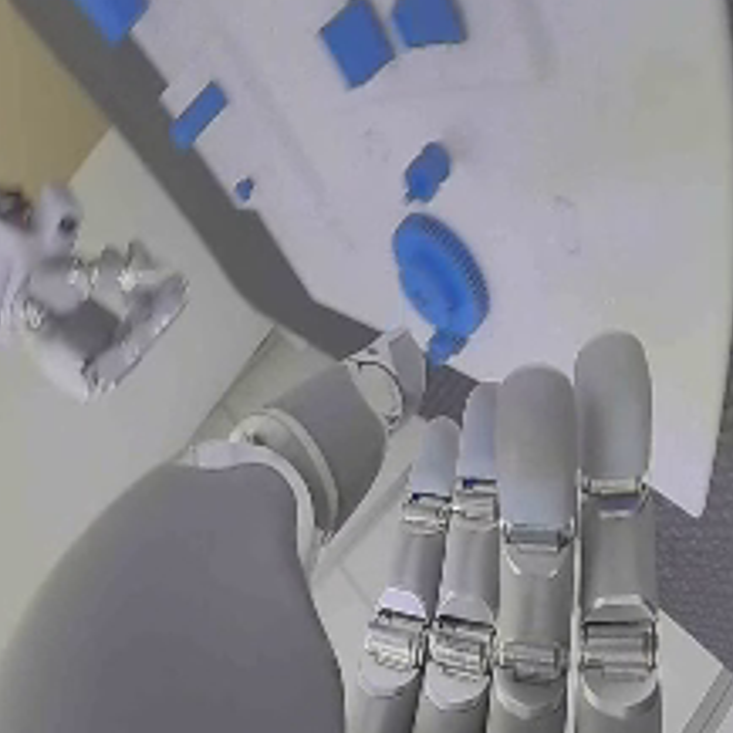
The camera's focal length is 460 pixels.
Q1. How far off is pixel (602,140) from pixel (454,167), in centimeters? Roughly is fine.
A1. 7 centimeters.

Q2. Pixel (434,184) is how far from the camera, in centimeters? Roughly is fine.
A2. 18 centimeters.

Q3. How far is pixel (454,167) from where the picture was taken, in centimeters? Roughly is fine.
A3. 20 centimeters.

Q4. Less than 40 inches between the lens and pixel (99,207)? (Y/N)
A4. N.

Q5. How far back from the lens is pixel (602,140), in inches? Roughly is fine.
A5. 5 inches.

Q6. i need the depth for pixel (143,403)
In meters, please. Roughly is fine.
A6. 1.47 meters.

